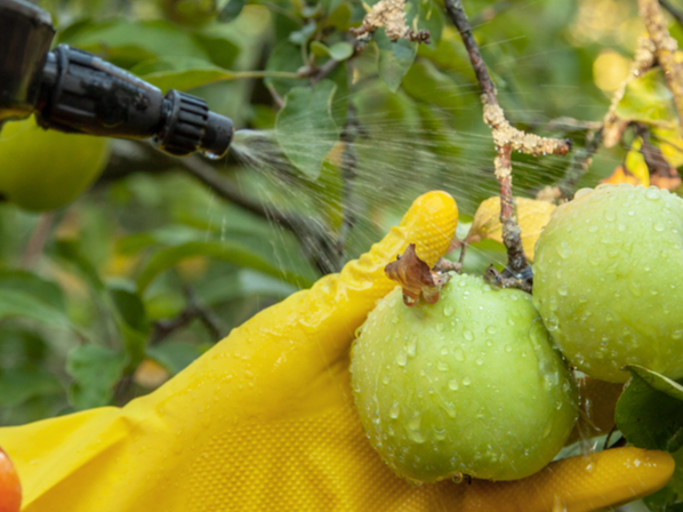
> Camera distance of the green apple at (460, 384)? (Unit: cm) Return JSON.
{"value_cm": 33.1}
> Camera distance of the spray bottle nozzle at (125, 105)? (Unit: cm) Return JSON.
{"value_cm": 33.6}
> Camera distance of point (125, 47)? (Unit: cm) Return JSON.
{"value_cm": 56.8}
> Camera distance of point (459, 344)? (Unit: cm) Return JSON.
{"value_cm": 33.4}
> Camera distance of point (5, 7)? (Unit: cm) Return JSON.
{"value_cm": 29.2}
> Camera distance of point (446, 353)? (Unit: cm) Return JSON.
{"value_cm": 33.4}
